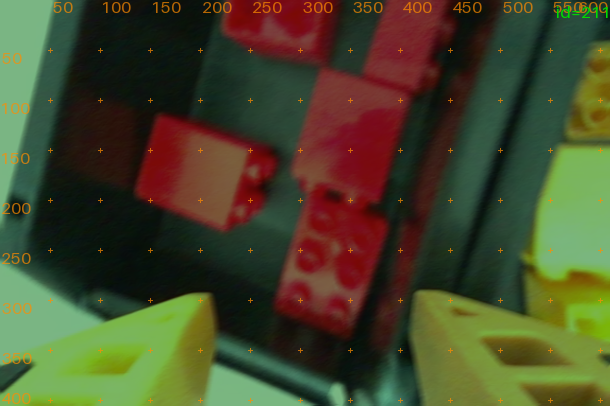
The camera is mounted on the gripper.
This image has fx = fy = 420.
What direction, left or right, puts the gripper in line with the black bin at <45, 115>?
left
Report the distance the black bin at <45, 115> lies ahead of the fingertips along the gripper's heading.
3.9 cm
